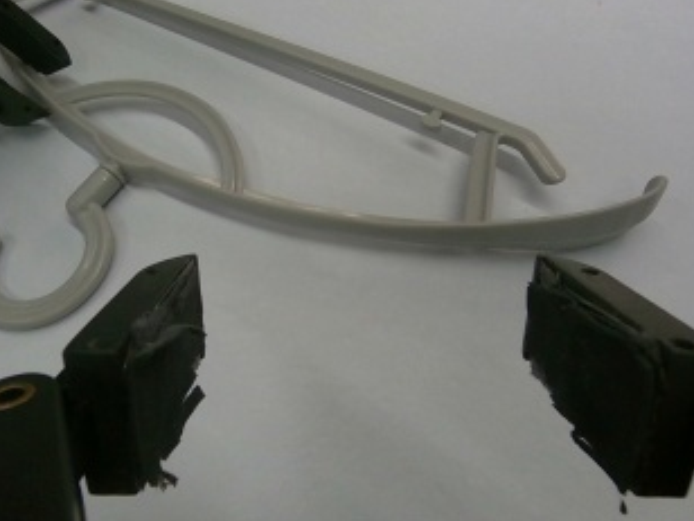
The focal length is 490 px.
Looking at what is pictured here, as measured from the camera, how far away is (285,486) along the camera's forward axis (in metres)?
0.161

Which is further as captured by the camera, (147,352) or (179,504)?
(179,504)

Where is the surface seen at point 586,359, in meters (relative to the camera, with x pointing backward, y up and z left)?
(-0.083, -0.017, -0.040)

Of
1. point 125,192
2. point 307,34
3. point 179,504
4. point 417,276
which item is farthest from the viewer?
point 307,34

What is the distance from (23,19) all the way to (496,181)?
24.1 cm

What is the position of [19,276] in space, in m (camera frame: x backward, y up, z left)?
(-0.200, -0.007, 0.140)

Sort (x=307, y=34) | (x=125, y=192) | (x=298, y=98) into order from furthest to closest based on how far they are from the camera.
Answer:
(x=307, y=34) > (x=298, y=98) > (x=125, y=192)

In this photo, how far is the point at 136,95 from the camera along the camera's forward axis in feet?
0.801

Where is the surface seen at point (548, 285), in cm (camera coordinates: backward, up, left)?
(-9.5, -0.5, -3.8)

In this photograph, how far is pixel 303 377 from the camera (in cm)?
17.8

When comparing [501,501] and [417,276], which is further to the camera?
[417,276]

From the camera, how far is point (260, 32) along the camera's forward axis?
0.269 m

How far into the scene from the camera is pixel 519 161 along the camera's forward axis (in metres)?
0.223

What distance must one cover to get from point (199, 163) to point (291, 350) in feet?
0.337

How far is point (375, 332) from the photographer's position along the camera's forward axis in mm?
186

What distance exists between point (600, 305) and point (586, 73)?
20.8cm

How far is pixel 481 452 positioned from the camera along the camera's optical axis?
0.544ft

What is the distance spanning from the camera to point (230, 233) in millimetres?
207

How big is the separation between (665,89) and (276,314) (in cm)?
21.5

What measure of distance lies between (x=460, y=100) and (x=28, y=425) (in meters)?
0.228

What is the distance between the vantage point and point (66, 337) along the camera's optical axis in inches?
7.34

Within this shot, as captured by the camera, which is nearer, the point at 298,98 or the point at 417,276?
the point at 417,276

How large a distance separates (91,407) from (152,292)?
2.2 centimetres
